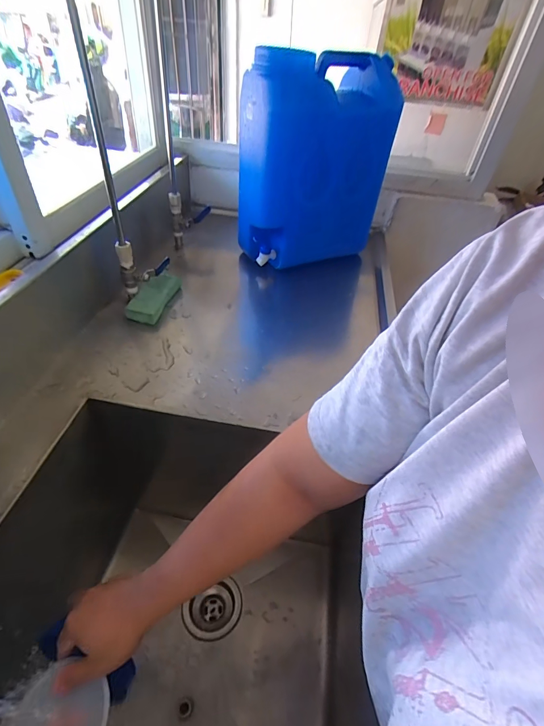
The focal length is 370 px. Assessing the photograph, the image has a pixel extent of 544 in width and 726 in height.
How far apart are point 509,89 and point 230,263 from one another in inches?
31.05

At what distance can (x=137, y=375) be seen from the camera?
626 mm

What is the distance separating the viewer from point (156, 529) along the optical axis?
32.51 inches

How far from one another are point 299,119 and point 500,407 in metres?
0.69

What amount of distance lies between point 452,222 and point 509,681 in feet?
3.65

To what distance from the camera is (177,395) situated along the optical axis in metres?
0.59

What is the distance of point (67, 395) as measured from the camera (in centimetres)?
57.7

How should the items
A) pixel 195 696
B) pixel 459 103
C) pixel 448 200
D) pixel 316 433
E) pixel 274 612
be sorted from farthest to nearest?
1. pixel 459 103
2. pixel 448 200
3. pixel 274 612
4. pixel 195 696
5. pixel 316 433

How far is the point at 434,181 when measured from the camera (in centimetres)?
100.5

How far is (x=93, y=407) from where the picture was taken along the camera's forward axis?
0.58 meters

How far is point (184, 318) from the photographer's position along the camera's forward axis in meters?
0.74

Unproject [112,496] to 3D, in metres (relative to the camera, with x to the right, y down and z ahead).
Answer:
(-0.368, 0.308, 0.846)

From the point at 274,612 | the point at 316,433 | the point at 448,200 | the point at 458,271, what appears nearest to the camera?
the point at 458,271

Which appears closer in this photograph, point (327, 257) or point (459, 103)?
point (327, 257)

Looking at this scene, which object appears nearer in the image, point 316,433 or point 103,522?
point 316,433

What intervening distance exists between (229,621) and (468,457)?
2.261 ft

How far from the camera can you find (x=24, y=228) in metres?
0.60

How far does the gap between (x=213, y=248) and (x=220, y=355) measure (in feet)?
1.50

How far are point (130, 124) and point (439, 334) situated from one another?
1.26 m

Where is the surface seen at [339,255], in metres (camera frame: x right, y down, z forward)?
(0.176, -0.277, 0.951)

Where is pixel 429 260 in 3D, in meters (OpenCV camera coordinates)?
(0.467, -0.305, 1.093)

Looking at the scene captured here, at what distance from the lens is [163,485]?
83.6 cm

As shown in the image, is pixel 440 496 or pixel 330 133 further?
pixel 330 133
